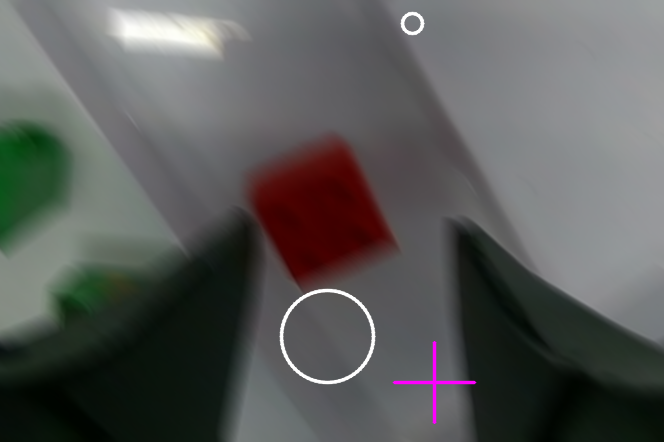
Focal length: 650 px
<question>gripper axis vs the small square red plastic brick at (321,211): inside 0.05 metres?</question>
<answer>yes</answer>
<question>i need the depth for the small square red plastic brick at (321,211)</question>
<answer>0.181 metres</answer>
